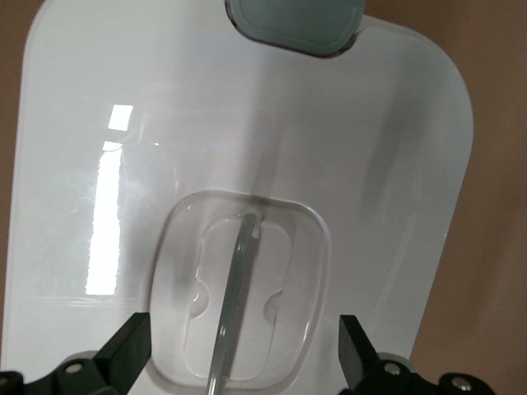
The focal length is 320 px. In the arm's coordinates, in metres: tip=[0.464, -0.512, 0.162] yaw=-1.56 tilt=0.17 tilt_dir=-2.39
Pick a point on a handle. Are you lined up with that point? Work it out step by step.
Handle: pixel (239, 281)
Spot straight below the gripper: (243, 293)
Offset right in the picture ~ -0.002 m
Offset up in the picture ~ 0.010 m
Picture right, in the arm's axes = (cos(yaw), sin(yaw)) = (cos(-1.56), sin(-1.56)) = (0.011, -1.000)
Picture up, in the arm's axes = (-sin(yaw), cos(yaw)) = (1.000, 0.011)
Move = offset right * picture right + offset up * picture up = -0.002 * (0.011, -1.000) + 0.010 * (1.000, 0.011) = (0.010, 0.002) m
New position = tip + move = (0.464, -0.512) + (0.010, 0.002) = (0.474, -0.510) m
Length of the move = sqrt(0.010**2 + 0.002**2) = 0.010 m
Lined up (within 0.02 m)? 0.010 < 0.02, so yes
